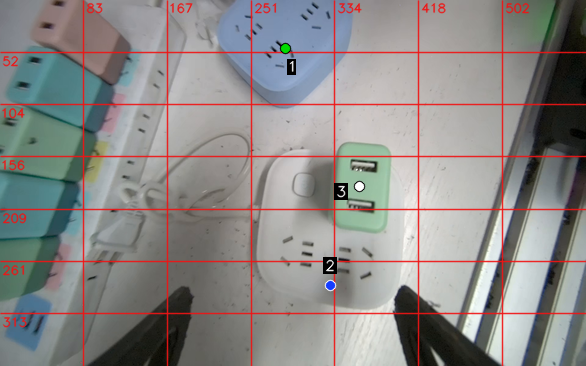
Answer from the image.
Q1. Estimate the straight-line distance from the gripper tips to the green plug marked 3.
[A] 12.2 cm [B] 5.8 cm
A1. B

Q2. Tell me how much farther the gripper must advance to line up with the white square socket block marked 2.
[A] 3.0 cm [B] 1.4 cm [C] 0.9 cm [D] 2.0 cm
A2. A

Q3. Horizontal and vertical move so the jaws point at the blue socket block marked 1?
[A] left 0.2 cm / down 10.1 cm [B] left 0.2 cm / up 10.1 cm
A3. B

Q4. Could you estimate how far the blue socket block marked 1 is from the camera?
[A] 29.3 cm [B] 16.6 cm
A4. B

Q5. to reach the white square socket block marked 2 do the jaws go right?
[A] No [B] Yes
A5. B

